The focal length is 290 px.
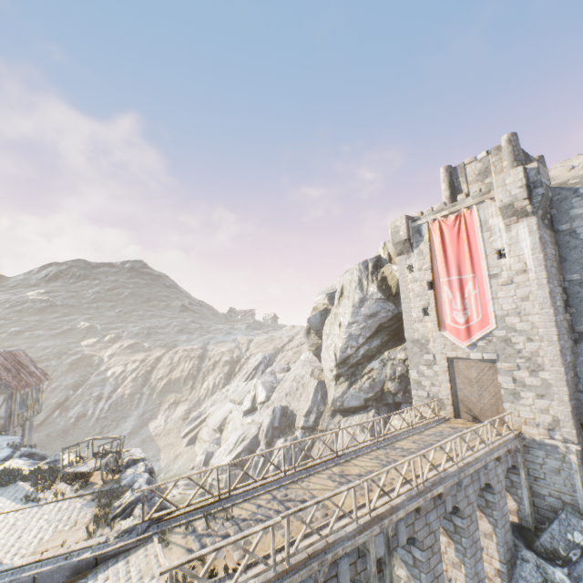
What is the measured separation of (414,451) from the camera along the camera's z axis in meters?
14.5

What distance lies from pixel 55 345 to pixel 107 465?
2662 inches

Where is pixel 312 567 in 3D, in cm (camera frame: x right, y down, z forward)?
(59, 755, 798)

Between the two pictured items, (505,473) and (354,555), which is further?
(505,473)

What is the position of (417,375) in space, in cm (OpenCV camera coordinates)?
(931, 622, 2152)

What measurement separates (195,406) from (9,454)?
33525 mm

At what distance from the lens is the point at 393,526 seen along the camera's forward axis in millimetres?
9891

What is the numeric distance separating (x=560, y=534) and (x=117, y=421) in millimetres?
51263

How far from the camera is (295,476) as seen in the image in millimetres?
12484

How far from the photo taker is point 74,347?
65.8 m

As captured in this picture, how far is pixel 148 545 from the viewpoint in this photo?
8.95 meters

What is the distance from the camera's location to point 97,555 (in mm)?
8586

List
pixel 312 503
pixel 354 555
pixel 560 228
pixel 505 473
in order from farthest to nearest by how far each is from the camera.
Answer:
1. pixel 560 228
2. pixel 505 473
3. pixel 354 555
4. pixel 312 503

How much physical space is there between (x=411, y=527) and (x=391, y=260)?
2186 centimetres

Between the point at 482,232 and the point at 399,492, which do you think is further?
the point at 482,232

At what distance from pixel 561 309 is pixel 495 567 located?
13.5 m

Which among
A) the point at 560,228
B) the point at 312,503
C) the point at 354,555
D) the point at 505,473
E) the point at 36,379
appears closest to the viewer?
the point at 312,503

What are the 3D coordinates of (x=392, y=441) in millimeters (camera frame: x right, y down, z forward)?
(5439, 8096, 15750)

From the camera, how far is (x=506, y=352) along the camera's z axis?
1698 centimetres

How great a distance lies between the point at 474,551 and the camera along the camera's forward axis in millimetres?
12492

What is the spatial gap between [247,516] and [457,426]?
45.8 feet

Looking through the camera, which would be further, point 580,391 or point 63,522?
point 580,391

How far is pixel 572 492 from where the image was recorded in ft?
47.2
